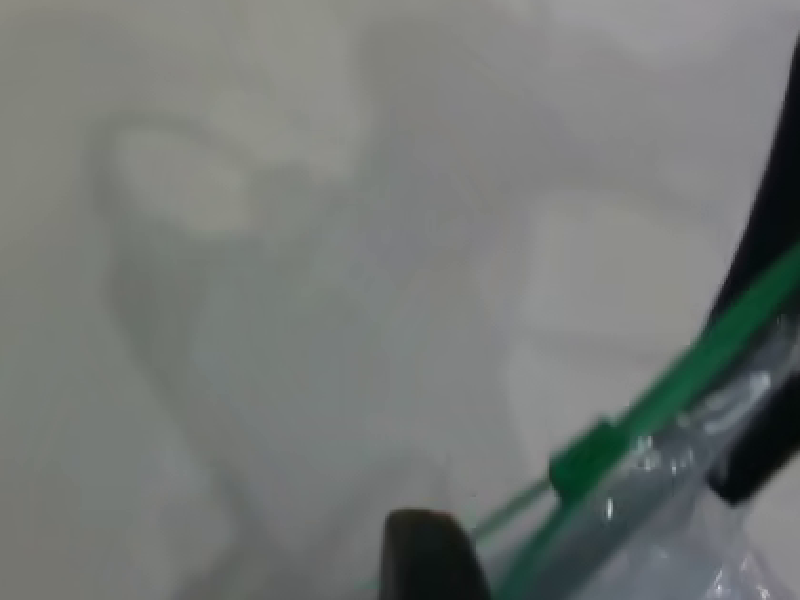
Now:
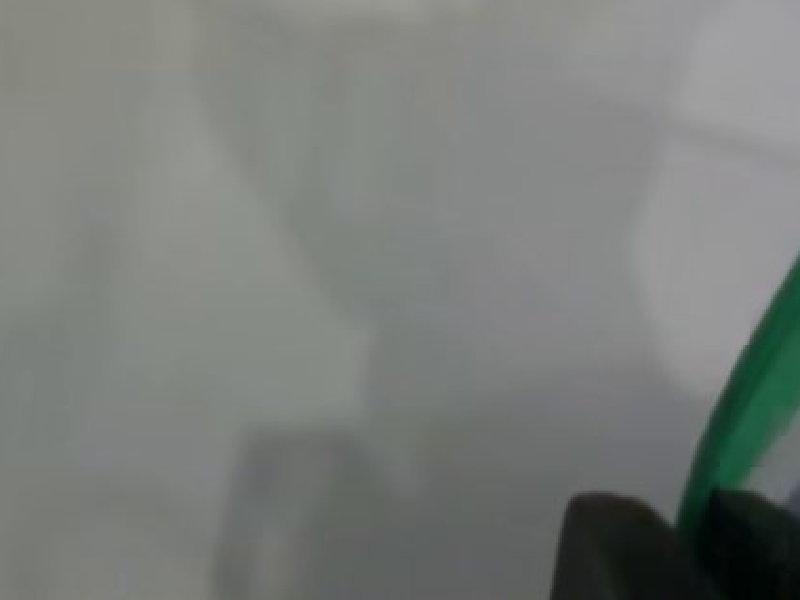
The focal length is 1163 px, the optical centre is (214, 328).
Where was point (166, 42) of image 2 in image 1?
out of view
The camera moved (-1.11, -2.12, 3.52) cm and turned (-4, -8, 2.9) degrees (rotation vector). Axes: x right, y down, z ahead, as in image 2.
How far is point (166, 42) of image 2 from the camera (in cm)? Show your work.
Match in image 1: out of view, so can't triangulate
Depth by eye ≈ 28.7 cm
